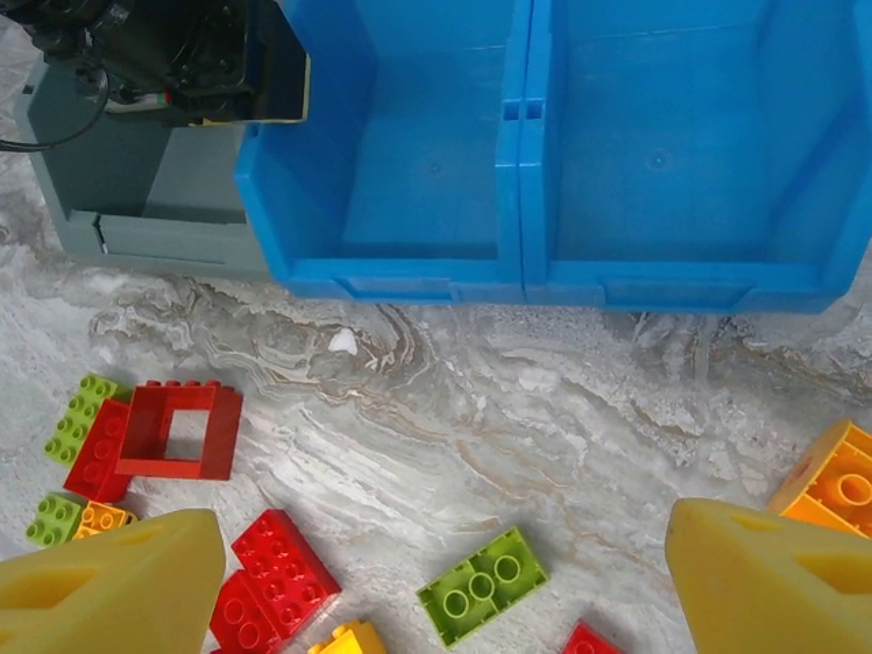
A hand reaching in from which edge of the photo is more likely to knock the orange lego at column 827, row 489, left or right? Right
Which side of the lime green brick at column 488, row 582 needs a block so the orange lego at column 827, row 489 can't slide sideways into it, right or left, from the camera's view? Right
